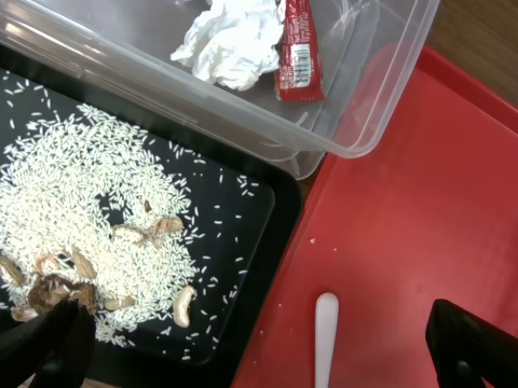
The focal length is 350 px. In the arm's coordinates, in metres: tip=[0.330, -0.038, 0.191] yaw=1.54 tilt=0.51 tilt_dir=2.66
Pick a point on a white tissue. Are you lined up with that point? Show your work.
White tissue: pixel (228, 50)
Spot straight below the gripper: (200, 236)
Error right in the image ≈ 0.016 m
Error up in the image ≈ 0.143 m
Image right, in the arm's axes = (cos(yaw), sin(yaw)) = (cos(1.54), sin(1.54)) = (0.031, 1.000)
Image up, in the arm's axes = (-sin(yaw), cos(yaw)) = (-1.000, 0.031)
Move = error right * image right + error up * image up = 0.016 * (0.031, 1.000) + 0.143 * (-1.000, 0.031) = (-0.143, 0.020) m
Target = tip + move = (0.330, -0.038) + (-0.143, 0.020) = (0.187, -0.018) m
Distance to move = sqrt((-0.143)^2 + 0.020^2) = 0.144 m
Lined up (within 0.02 m)? 0.144 >= 0.02, so no
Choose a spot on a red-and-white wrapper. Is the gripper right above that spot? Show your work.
Red-and-white wrapper: pixel (299, 73)
Spot straight below the gripper: (200, 236)
Error right in the image ≈ 0.075 m
Error up in the image ≈ 0.132 m
Image right, in the arm's axes = (cos(yaw), sin(yaw)) = (cos(1.54), sin(1.54)) = (0.031, 1.000)
Image up, in the arm's axes = (-sin(yaw), cos(yaw)) = (-1.000, 0.031)
Move = error right * image right + error up * image up = 0.075 * (0.031, 1.000) + 0.132 * (-1.000, 0.031) = (-0.130, 0.079) m
Target = tip + move = (0.330, -0.038) + (-0.130, 0.079) = (0.200, 0.041) m
Distance to move = sqrt((-0.130)^2 + 0.079^2) = 0.152 m
Lined up (within 0.02 m)? 0.152 >= 0.02, so no
